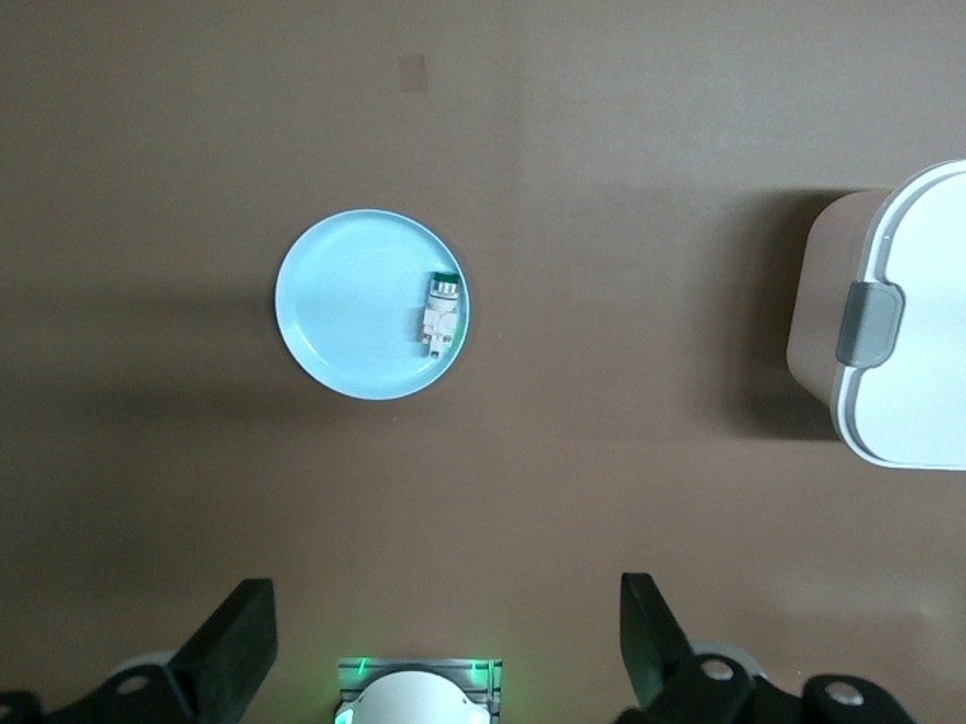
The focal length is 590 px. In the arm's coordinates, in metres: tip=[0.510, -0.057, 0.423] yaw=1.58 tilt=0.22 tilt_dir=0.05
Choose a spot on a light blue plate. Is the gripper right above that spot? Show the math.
Light blue plate: pixel (353, 278)
Going straight down, the gripper lands at: (471, 303)
Offset right in the picture ~ -0.113 m
Offset up in the picture ~ 0.026 m
Picture right, in the arm's axes = (cos(yaw), sin(yaw)) = (cos(1.58), sin(1.58)) = (-0.009, 1.000)
Picture up, in the arm's axes = (-sin(yaw), cos(yaw)) = (-1.000, -0.009)
Move = offset right * picture right + offset up * picture up = -0.113 * (-0.009, 1.000) + 0.026 * (-1.000, -0.009) = (-0.025, -0.113) m
Goal = tip + move = (0.510, -0.057) + (-0.025, -0.113) = (0.485, -0.170) m
Distance to move = sqrt((-0.025)**2 + (-0.113)**2) = 0.116 m
Lined up (within 0.02 m)? 0.116 >= 0.02, so no
